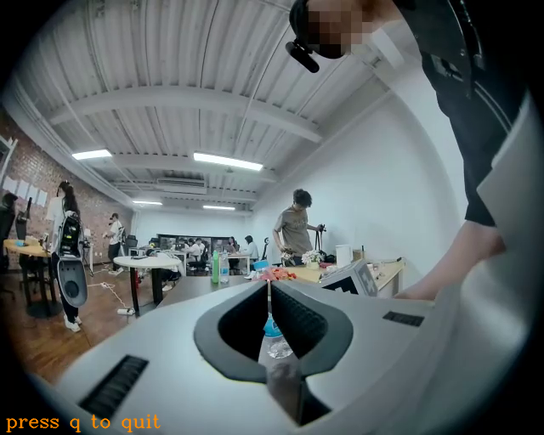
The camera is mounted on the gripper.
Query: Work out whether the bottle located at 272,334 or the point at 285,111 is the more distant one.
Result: point at 285,111
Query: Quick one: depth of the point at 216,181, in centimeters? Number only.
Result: 402
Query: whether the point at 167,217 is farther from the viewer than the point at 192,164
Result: yep
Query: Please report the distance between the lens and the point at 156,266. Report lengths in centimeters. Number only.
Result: 135
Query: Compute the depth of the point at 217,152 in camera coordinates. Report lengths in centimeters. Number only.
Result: 261
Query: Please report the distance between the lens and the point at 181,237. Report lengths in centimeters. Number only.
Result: 444
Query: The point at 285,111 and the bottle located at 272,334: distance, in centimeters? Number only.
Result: 245
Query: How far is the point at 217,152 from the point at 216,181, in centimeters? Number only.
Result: 158
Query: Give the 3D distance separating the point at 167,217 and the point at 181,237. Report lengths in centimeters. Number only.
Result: 100
